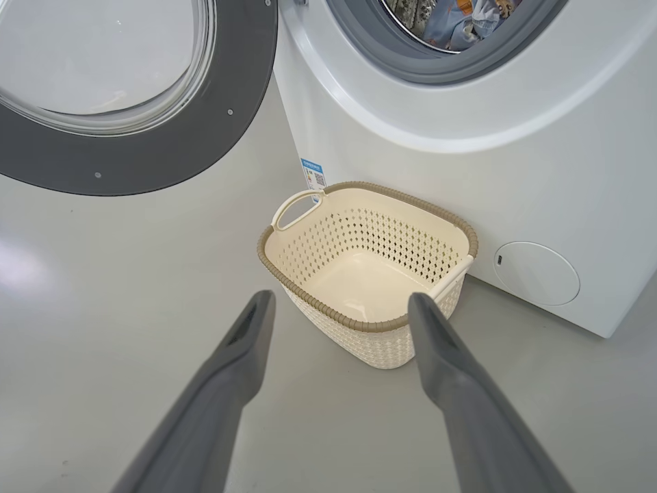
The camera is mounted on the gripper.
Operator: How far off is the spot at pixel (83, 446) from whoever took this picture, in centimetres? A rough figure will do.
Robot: That's 44 cm.
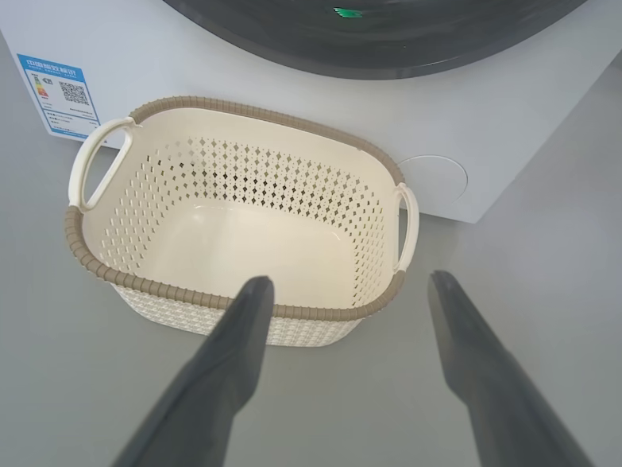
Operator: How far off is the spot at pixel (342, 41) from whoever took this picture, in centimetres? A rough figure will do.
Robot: That's 30 cm.
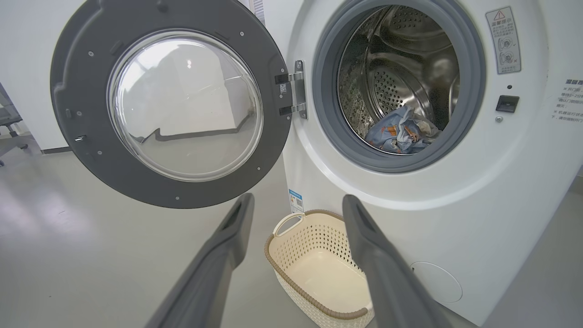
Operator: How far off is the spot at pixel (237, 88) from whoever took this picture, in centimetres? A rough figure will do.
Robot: That's 44 cm.
